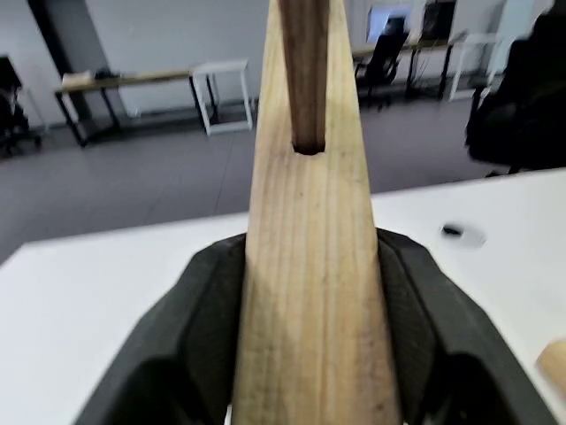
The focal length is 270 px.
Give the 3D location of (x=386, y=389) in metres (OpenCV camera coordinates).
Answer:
(0.022, 0.040, 0.065)

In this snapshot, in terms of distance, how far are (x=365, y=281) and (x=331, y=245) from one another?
0.014 m

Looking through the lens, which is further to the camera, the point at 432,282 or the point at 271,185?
the point at 271,185

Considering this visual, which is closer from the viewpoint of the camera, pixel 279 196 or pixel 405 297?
pixel 405 297

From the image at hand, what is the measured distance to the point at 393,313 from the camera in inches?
2.73

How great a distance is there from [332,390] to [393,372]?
0.016 meters

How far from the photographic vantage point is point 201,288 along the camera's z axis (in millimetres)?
61

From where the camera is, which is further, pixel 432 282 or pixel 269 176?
pixel 269 176

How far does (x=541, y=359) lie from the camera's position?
23.6 cm

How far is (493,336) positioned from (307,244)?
4.8 centimetres

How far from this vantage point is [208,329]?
6.0 centimetres

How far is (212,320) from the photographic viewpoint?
6.2cm

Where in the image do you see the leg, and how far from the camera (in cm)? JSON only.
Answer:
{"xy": [309, 266], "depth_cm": 7.8}

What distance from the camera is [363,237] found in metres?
0.081

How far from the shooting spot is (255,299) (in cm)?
7.4

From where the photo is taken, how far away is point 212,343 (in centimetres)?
6.1

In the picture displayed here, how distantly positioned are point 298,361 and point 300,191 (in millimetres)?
49

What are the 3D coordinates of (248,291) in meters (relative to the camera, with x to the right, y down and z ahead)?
(-0.013, 0.018, 0.075)
